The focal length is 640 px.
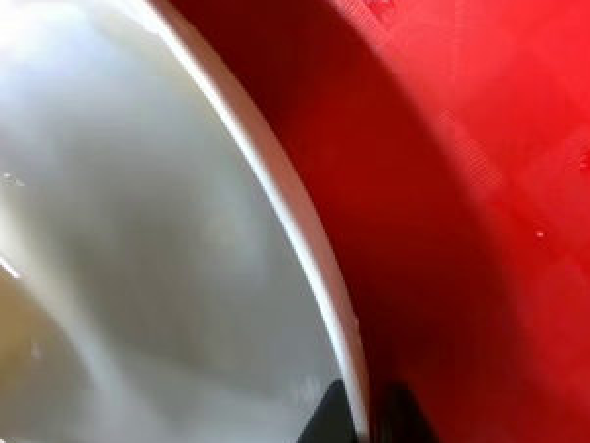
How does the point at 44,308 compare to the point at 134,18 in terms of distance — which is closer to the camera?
the point at 134,18

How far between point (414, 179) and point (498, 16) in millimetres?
24

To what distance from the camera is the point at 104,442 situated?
12.2 cm

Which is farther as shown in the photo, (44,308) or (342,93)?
(44,308)

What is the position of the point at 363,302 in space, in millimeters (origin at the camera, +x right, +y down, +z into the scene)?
(11, 12, 97)

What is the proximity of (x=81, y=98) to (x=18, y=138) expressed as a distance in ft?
0.051

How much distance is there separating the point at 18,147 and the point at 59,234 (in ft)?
0.051

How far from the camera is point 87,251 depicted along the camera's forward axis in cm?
11.0

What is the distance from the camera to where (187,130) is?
9.4cm

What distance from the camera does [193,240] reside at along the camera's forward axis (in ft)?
0.326

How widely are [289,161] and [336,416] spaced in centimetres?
3.6

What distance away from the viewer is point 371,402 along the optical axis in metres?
0.100

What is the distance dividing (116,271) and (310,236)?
0.035m

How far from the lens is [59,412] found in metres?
0.124

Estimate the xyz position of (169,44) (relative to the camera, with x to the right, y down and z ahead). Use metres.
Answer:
(-0.017, -0.025, 0.090)

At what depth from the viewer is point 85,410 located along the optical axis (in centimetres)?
12.1

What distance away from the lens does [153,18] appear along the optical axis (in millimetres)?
90

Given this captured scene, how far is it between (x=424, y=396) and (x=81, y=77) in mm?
71

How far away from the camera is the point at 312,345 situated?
0.316ft

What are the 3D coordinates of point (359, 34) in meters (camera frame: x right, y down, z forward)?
(0.009, -0.025, 0.084)
